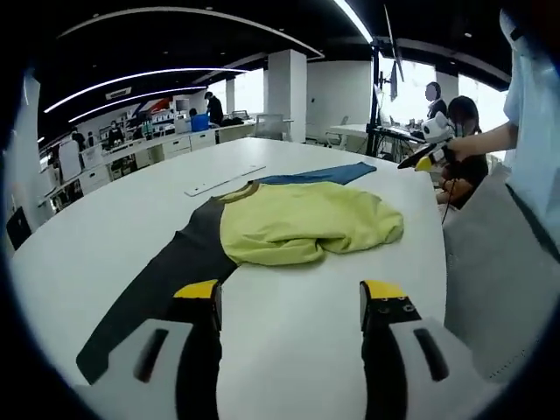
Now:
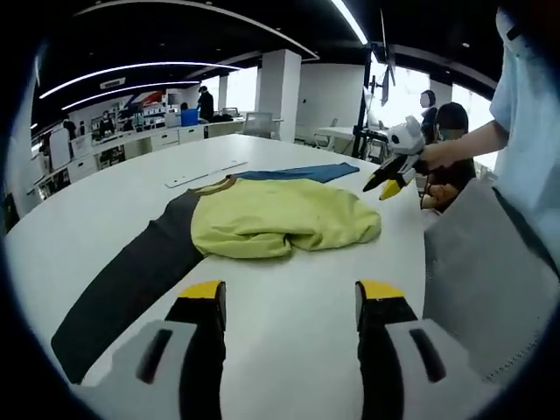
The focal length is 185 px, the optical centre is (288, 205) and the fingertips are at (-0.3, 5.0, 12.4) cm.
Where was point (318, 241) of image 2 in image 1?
[347, 244]
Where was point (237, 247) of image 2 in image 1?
[270, 254]
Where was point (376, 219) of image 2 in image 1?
[399, 219]
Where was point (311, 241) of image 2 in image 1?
[341, 245]
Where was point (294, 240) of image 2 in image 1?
[325, 244]
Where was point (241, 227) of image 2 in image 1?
[272, 233]
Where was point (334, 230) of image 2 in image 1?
[362, 233]
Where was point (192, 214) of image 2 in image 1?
[219, 223]
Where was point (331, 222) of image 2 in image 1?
[358, 225]
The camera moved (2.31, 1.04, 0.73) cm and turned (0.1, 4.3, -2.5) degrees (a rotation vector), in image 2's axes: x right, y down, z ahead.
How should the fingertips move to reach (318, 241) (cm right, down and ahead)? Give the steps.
In image 1: (347, 244)
Lens distortion: too large to triangulate
Depth by eye ≈ 26.7 cm
Right of the camera = (x - centre x) · depth / focal length = (318 - 288) · 26.7 / 185 = 4.3 cm
Down from the camera = (y - centre y) · depth / focal length = (241 - 205) · 26.7 / 185 = 5.2 cm
Offset = (right, down, depth) - fingertips = (4.3, 5.2, 26.7) - (-0.3, 5.0, 12.4) = (4.6, 0.2, 14.3) cm
If I closed now, would that point be between the fingertips? no
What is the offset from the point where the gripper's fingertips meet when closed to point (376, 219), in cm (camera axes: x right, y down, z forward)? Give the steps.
In image 1: (399, 219)
Lens distortion: too large to triangulate
Depth by eye ≈ 30.2 cm
Right of the camera ≈ 15.7 cm
Down from the camera ≈ 2.4 cm
Offset = (right, down, depth) - fingertips = (15.7, 2.4, 30.2) - (-0.3, 5.0, 12.4) = (16.0, -2.6, 17.8) cm
If I closed now, would that point be between the fingertips? no
